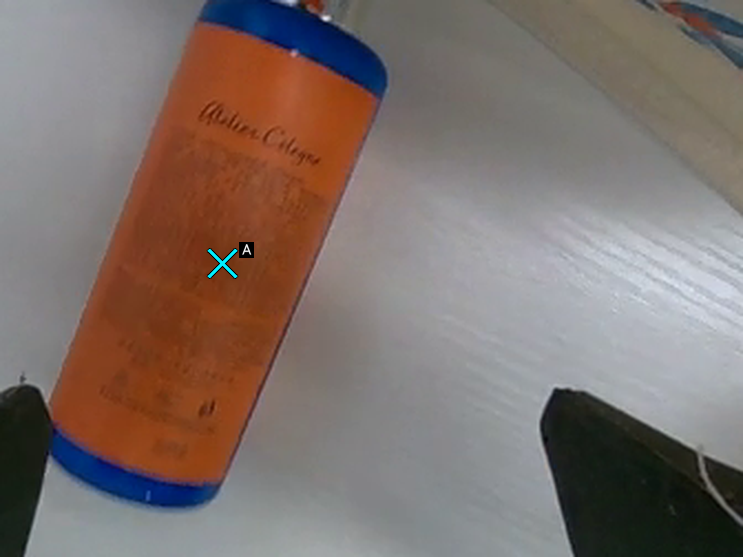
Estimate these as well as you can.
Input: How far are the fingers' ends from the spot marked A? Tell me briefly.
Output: About 0.082 m.
